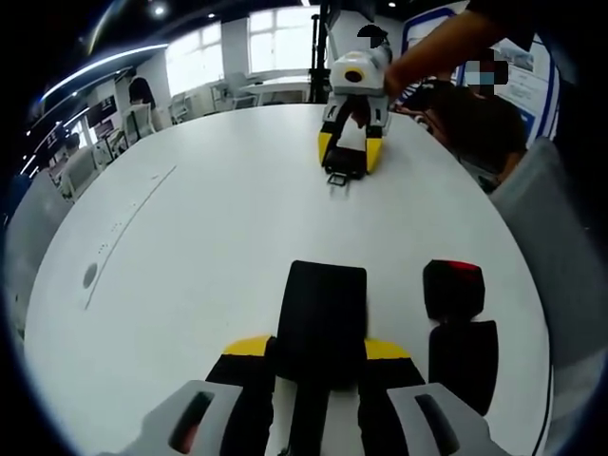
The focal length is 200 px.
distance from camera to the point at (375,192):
23 cm
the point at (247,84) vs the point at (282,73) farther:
The point at (282,73)
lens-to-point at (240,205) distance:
21 cm
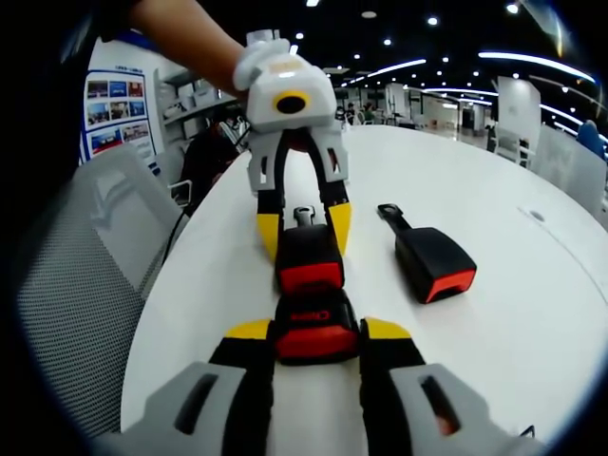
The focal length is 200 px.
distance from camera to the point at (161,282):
18 cm
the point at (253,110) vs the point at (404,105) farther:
The point at (404,105)
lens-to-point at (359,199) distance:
28 cm
